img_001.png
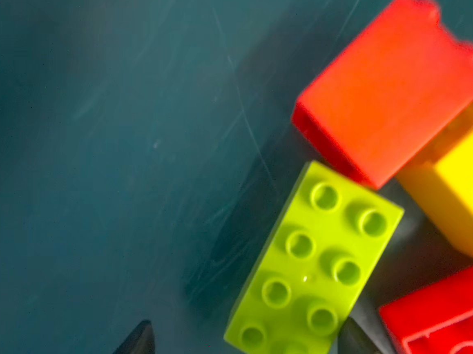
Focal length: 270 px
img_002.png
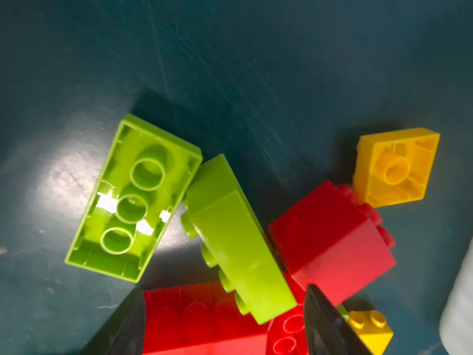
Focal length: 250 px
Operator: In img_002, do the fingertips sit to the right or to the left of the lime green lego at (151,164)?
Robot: Right
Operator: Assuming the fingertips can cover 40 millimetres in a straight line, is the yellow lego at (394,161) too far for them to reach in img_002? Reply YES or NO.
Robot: YES
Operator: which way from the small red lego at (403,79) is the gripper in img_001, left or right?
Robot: Left
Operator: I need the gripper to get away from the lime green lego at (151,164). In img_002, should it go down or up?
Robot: Down
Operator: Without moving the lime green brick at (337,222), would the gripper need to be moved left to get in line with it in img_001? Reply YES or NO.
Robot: NO
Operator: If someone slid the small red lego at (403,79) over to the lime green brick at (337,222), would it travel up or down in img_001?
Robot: Down
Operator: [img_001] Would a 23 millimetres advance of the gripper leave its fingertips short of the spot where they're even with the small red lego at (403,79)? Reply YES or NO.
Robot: NO
